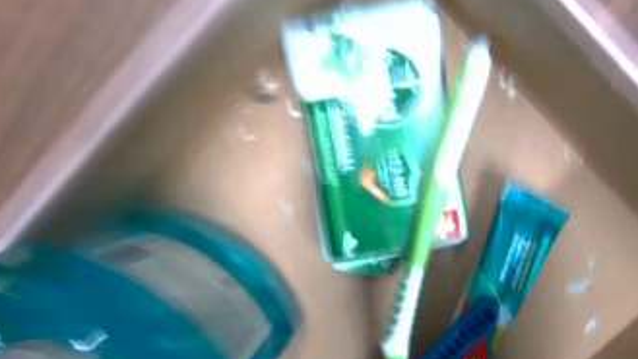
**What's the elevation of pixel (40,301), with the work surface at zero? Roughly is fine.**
About 13 centimetres.

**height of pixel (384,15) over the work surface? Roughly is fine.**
About 3 centimetres.

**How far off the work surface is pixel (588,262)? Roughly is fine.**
About 0 centimetres.

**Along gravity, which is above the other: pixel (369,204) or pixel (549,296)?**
Pixel (369,204).

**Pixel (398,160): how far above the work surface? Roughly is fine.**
About 3 centimetres.

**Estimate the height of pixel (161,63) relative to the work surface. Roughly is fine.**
About 10 centimetres.

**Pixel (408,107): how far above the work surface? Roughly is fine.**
About 3 centimetres.

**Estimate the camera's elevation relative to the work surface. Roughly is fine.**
About 27 centimetres.

